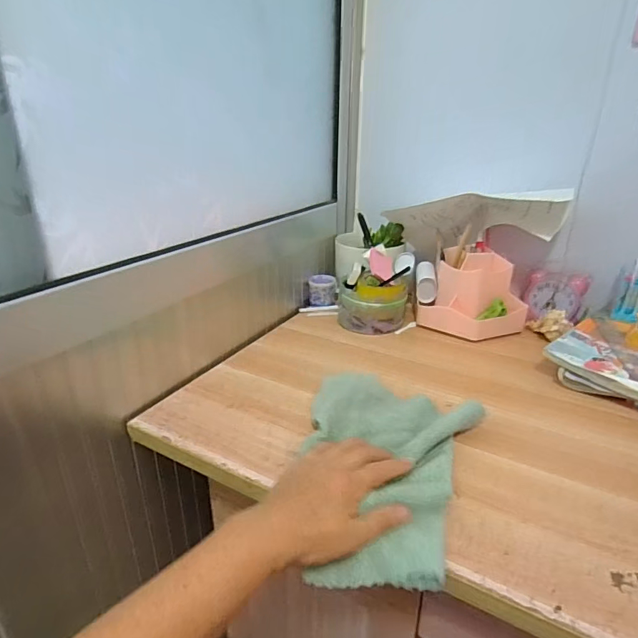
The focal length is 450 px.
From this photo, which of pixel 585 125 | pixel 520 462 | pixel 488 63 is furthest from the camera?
pixel 488 63

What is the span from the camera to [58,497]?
47.8 centimetres

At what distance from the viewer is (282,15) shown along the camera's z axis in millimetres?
645

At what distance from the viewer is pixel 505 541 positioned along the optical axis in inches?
15.13

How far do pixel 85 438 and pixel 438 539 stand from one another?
0.377 meters

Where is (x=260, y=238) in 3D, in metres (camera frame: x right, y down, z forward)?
(-0.116, -0.160, 0.892)

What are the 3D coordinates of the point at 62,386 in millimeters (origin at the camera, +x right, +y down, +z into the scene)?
(-263, 69, 461)

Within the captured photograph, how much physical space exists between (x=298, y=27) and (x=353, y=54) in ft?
0.553

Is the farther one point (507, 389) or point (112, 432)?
point (507, 389)

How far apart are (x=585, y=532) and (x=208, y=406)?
415 mm

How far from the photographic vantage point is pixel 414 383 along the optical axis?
1.987 feet

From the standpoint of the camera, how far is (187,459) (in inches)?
19.31

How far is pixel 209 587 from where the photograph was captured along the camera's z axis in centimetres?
31.5

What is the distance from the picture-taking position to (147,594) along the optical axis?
311 mm

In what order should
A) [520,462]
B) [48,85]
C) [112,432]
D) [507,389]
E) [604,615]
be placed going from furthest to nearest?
1. [507,389]
2. [112,432]
3. [520,462]
4. [48,85]
5. [604,615]

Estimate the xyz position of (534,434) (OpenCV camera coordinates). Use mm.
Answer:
(247, 133, 515)

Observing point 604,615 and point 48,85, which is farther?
point 48,85

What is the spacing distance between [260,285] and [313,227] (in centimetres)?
30.3

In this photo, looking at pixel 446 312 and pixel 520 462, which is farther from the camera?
pixel 446 312

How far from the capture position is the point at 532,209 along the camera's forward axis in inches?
30.14

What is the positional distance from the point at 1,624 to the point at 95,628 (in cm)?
26.2

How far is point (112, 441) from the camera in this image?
1.713 feet

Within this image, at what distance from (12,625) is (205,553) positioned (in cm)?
29.9
